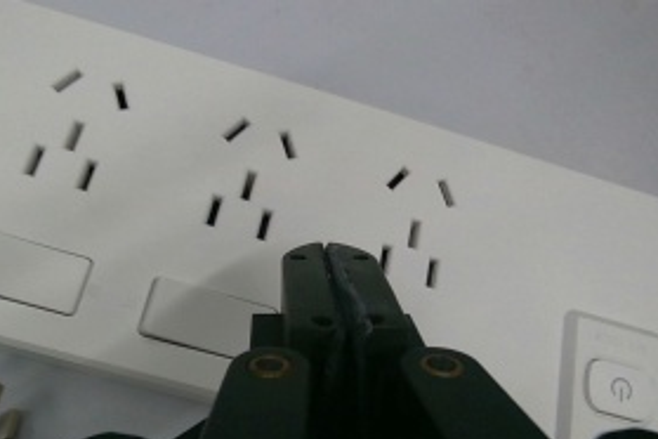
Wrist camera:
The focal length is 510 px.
Would tapping the power button at (619,383) from the right move it closer to the middle of the image? yes
Approaching the power button at (619,383) to sweep it apart from the white power strip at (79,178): come at it from the left or right, in camera terms? left
The white power strip would vanish from the frame earliest under a pan in which direction, left or right? right
